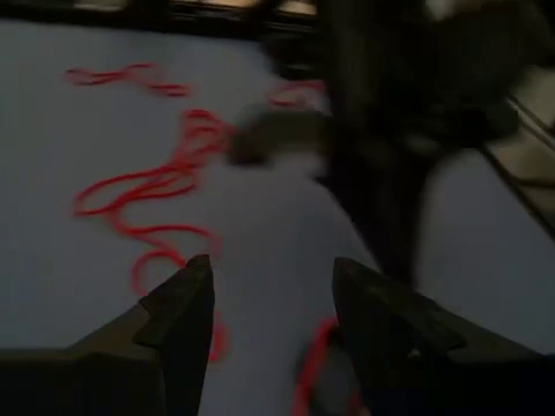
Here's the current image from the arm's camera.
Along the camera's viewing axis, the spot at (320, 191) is 31.8 cm out.
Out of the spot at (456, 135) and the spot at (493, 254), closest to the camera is the spot at (456, 135).
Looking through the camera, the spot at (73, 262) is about 22.4 cm away.
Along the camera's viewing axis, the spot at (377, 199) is 21.8 cm out.
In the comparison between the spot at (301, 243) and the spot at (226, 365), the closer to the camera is the spot at (226, 365).
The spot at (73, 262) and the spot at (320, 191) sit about 19.5 cm from each other.
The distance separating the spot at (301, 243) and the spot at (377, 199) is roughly 7.5 cm.
